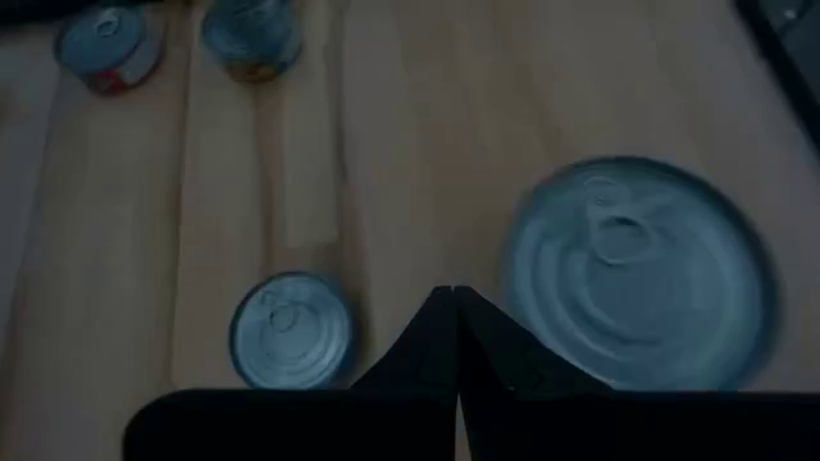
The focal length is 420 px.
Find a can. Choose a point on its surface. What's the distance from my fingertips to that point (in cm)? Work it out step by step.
Where the fingertips would meet: pixel (451, 304), depth ≈ 10.9 cm
Can: pixel (251, 33), depth ≈ 38.4 cm
Ahead = object depth − fingertip depth = 38.4 − 10.9 = 27.5 cm
Right of the fingertips ≈ -15.9 cm
Down from the fingertips ≈ -20.4 cm
Total distance = √(ahead² + right² + down²) = √(27.5² + (-15.9)² + (-20.4)²) = 37.8 cm
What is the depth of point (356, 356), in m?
0.304
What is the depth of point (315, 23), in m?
0.422
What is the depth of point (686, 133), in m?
0.188
